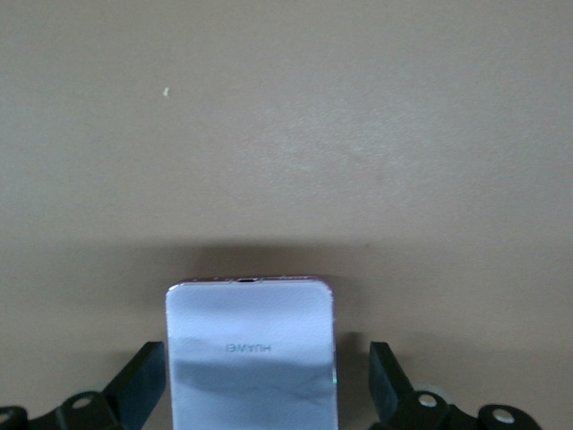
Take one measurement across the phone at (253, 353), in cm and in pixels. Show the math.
Real size ≈ 7.2 cm
Endpoints: (169, 356), (334, 352)
Apparent size = √((334 - 169)² + (356 - 352)²) = 165 px
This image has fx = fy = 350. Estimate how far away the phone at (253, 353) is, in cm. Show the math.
Distance = focal length × real size / apparent size = 350 × 7.2 / 165 = 15.3 cm
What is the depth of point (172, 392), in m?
0.154
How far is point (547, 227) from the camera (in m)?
0.161
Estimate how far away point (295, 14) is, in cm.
16.0
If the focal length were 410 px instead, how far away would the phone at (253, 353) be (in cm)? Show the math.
Distance = focal length × real size / apparent size = 410 × 7.2 / 165 = 17.9 cm
